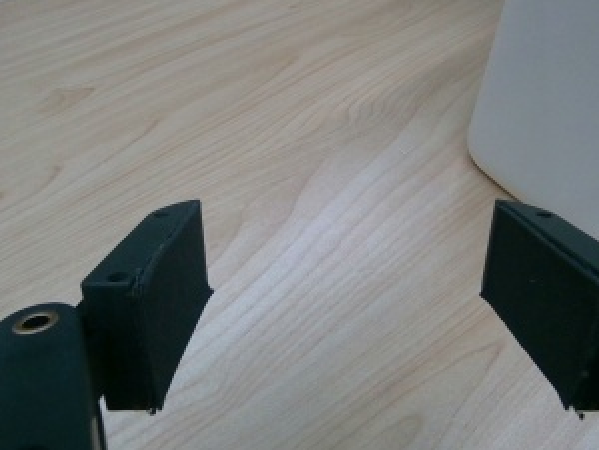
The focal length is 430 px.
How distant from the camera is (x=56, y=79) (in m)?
0.31

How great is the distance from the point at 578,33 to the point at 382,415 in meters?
0.16

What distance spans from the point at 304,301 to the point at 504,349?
0.09 metres

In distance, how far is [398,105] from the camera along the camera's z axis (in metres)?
0.28

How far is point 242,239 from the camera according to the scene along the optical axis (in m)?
0.22

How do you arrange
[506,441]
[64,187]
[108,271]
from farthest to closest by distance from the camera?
[64,187] > [506,441] > [108,271]

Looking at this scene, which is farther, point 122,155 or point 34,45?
point 34,45

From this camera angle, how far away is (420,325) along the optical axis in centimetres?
18.9

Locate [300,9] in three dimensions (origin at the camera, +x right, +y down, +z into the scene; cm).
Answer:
(0.1, -18.1, 36.2)

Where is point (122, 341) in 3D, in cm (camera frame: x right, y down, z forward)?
(-3.0, 1.9, 7.4)

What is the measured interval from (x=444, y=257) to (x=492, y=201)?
1.89 inches

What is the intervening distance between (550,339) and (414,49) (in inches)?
11.27

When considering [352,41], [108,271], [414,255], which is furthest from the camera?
[352,41]

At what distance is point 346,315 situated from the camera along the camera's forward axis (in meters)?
0.19

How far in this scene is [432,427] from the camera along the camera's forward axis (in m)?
0.17

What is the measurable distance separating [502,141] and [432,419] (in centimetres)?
13.6

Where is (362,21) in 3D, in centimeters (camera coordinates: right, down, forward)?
(5.1, -16.4, 34.7)

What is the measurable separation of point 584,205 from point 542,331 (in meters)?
0.14

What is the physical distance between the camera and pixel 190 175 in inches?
9.79

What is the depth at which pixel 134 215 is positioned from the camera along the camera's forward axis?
0.23 meters

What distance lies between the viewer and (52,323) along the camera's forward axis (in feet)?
0.22

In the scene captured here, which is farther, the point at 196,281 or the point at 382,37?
the point at 382,37

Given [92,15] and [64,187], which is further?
[92,15]
